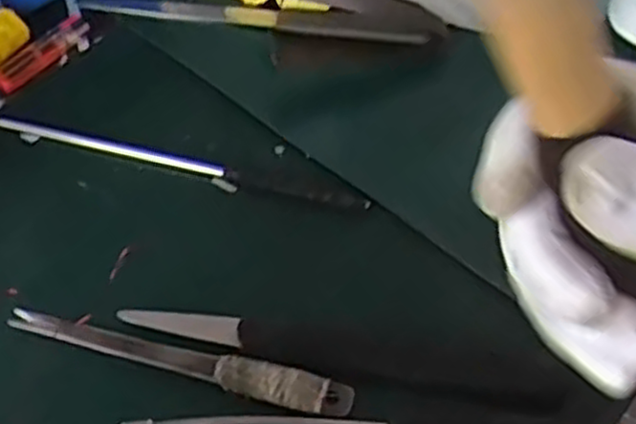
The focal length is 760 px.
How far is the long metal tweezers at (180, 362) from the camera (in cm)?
43.9
